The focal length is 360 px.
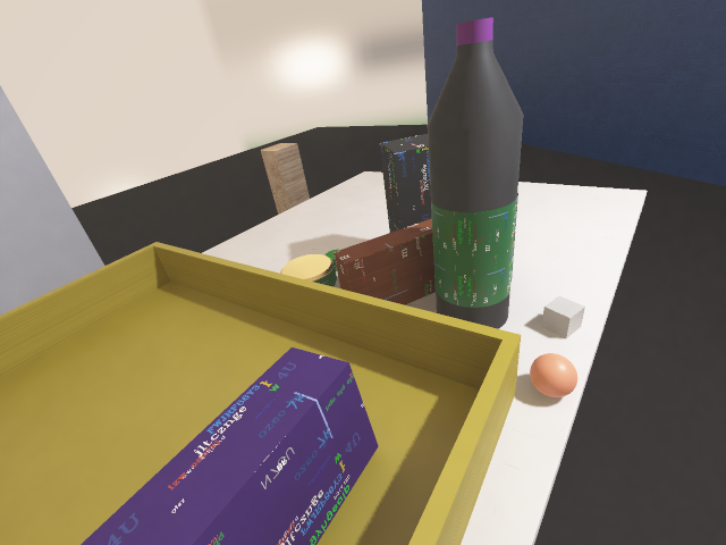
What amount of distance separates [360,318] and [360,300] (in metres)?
0.03

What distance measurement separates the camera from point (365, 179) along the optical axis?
3.380ft

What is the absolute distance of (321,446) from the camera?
0.833 feet

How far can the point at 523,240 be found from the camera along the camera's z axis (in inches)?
23.93

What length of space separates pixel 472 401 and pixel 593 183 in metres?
2.54

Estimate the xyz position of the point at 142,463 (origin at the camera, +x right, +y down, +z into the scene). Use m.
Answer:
(-0.207, 0.179, 0.342)

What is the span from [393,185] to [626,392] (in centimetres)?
99.2

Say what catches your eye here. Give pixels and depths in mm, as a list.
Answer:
- cube (563, 317): 396 mm
- box (390, 265): 461 mm
- bottle (474, 182): 338 mm
- ball (554, 375): 324 mm

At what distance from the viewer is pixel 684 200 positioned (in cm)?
197.6

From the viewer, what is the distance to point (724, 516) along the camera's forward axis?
2.468 feet

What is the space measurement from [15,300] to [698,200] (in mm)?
3033

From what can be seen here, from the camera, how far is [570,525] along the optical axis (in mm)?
777

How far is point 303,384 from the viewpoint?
26.5 centimetres

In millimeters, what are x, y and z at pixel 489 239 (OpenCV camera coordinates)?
(127, -34, 367)

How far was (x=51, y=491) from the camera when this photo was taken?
0.33m

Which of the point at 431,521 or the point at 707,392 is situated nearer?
the point at 431,521

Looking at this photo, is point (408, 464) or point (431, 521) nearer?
point (431, 521)

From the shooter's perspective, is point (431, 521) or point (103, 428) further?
point (103, 428)
